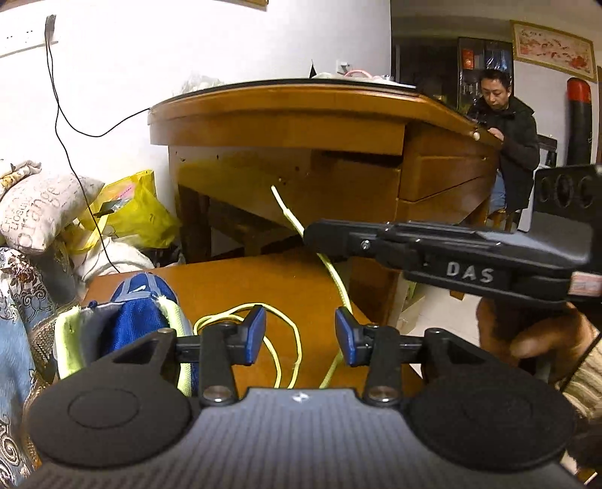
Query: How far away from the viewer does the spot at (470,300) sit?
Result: The spot at (470,300) sits about 47.7 in away.
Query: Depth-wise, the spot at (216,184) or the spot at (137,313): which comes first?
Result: The spot at (137,313) is nearer.
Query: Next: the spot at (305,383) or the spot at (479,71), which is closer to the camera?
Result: Going with the spot at (305,383).
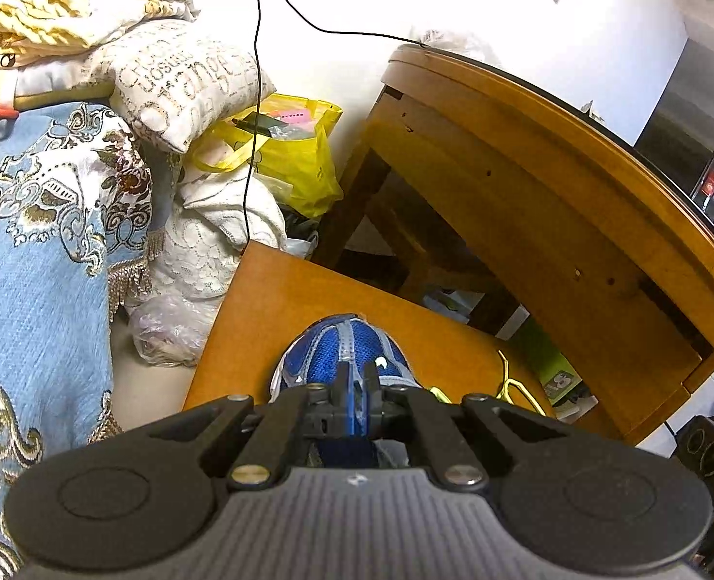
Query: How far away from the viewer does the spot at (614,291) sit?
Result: The spot at (614,291) sits about 12.9 in away.
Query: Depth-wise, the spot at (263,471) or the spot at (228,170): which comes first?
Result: The spot at (263,471) is nearer.
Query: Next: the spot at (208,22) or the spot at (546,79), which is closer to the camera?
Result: Going with the spot at (208,22).
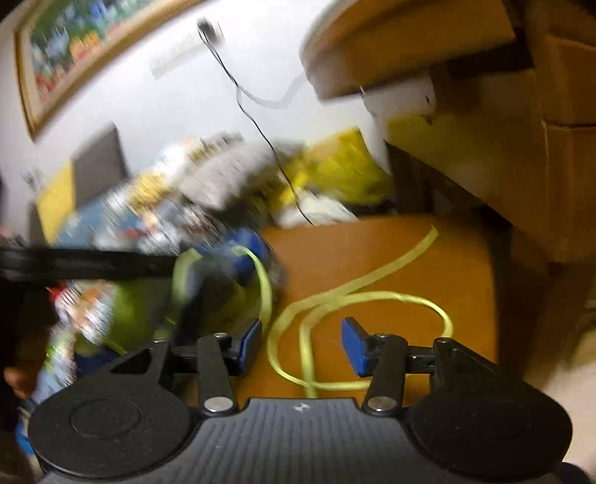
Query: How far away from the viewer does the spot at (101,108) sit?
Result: The spot at (101,108) sits about 36.8 in away.
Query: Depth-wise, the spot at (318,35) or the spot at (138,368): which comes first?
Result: The spot at (138,368) is nearer.
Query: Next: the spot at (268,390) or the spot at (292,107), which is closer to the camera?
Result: Going with the spot at (268,390).
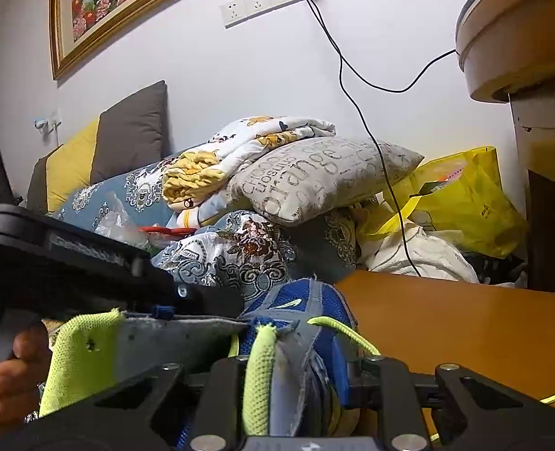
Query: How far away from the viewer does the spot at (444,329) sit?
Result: The spot at (444,329) sits about 9.8 in away.
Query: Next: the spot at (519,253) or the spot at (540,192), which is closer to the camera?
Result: Going with the spot at (540,192).
